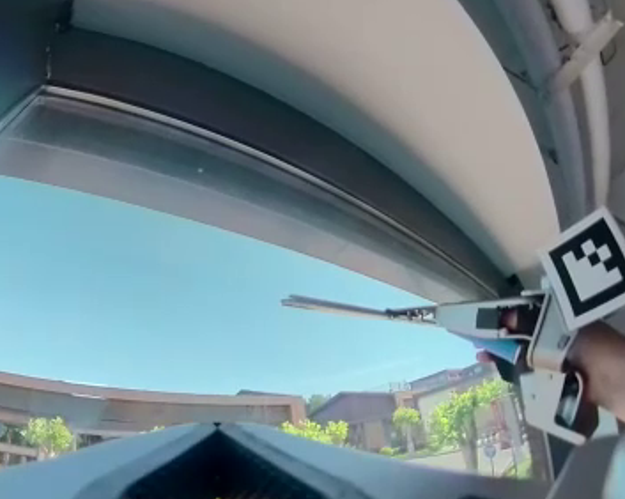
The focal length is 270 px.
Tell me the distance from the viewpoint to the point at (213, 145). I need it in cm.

36.8 centimeters or so.

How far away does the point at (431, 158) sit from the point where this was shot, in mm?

The camera is 581 millimeters from the point at (431, 158).

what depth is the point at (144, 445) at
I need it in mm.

Roughly 60 millimeters from the viewpoint.

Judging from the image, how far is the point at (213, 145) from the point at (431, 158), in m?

They're about 0.448 meters apart.

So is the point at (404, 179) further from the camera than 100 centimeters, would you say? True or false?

False.

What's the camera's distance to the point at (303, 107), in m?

Around 0.428 meters.

